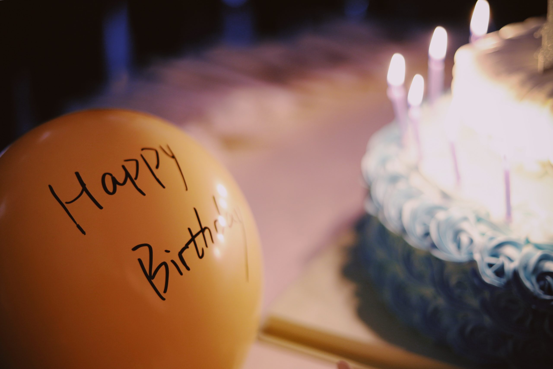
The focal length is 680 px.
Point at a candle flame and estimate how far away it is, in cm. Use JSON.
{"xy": [396, 70], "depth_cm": 47.8}
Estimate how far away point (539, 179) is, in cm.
44.3
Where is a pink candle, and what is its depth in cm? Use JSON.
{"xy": [398, 92], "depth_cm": 49.5}
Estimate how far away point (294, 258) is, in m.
0.614
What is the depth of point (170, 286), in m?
0.390
